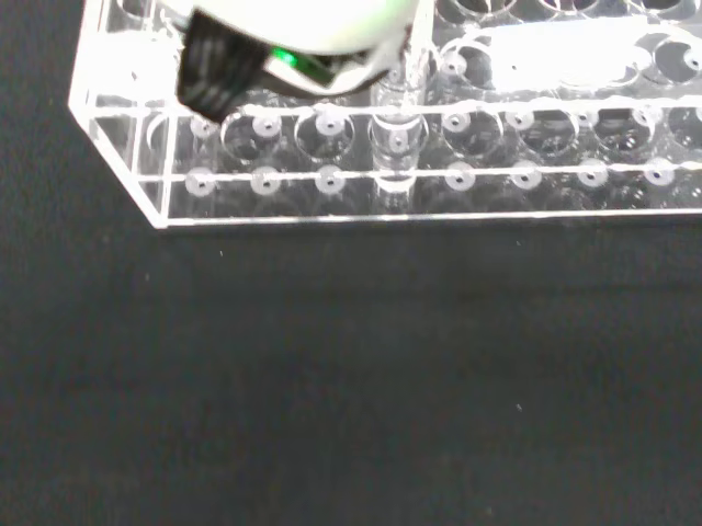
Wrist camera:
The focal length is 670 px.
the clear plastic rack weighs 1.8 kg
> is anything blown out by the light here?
yes, there are bright white glare patches at the top of the picture where detail is lost.
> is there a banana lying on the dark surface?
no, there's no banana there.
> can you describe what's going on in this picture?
a clear plastic rack with rows of round holes sits at the top of the view on a dark surface, with a clear tube standing in it. a white and black device with a small green light pokes in from the top edge. the rest of the surface is mostly empty apart from a few tiny specks.
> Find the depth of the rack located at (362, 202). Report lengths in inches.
9.9
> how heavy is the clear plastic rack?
it weighs 1.8 kg.
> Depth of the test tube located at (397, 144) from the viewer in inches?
8.8
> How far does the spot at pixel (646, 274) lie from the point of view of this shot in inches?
9.5
